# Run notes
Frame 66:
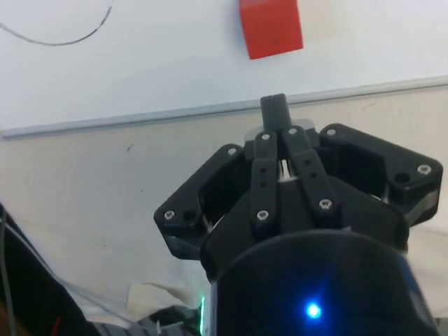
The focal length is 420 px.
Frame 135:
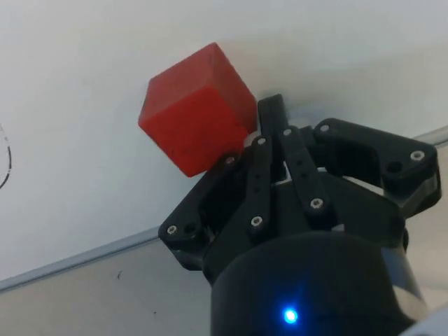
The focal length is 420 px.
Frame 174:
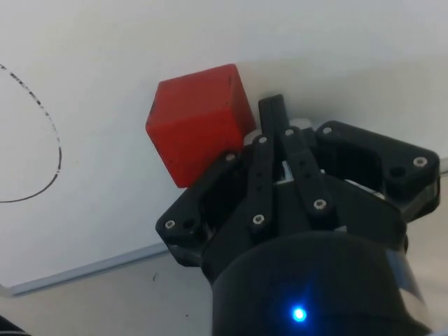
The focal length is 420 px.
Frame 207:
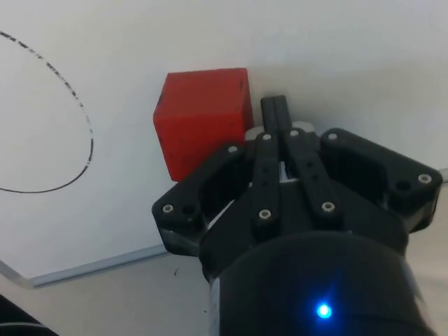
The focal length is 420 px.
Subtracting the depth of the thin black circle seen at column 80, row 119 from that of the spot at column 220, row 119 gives -75mm.
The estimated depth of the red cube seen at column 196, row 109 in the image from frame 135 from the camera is 225mm.
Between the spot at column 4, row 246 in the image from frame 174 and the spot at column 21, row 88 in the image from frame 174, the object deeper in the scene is the spot at column 4, row 246 in the image from frame 174.
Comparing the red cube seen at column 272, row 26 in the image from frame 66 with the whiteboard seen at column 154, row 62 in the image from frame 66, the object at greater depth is the whiteboard.
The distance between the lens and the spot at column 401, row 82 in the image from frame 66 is 458mm.
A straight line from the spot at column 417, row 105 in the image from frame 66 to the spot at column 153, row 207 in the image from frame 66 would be 375mm long.
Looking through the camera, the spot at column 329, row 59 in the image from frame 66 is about 444mm away.
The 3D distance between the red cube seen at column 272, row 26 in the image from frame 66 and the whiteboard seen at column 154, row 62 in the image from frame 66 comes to 145mm.
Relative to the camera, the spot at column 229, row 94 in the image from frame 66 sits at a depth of 479mm.
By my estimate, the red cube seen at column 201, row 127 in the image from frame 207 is 228mm from the camera.
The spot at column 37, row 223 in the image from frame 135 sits 377mm from the camera.
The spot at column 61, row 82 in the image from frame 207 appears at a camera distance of 280mm.
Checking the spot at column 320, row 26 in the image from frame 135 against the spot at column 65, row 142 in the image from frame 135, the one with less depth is the spot at column 320, row 26 in the image from frame 135.
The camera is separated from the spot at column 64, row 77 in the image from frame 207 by 277mm.
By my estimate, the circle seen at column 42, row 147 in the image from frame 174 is 314mm from the camera.
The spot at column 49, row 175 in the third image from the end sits 335mm from the camera.
